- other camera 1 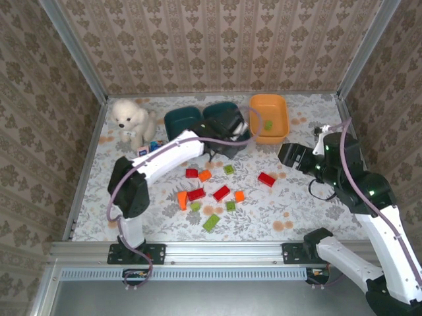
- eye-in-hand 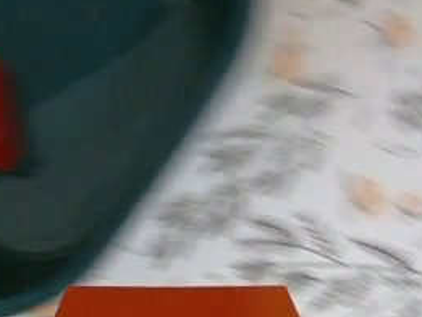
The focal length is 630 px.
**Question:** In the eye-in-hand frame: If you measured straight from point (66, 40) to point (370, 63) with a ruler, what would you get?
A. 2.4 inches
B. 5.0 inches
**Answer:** B. 5.0 inches

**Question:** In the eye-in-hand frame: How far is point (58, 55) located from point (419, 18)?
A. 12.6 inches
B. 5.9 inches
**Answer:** B. 5.9 inches

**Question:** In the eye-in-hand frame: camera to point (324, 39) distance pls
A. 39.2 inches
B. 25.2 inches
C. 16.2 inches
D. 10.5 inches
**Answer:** D. 10.5 inches

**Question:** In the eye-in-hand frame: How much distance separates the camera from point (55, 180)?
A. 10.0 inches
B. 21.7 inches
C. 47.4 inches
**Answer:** A. 10.0 inches

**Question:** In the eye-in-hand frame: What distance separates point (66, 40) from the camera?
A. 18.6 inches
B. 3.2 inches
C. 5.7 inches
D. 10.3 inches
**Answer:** D. 10.3 inches

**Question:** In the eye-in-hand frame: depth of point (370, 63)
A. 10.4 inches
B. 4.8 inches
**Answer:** A. 10.4 inches

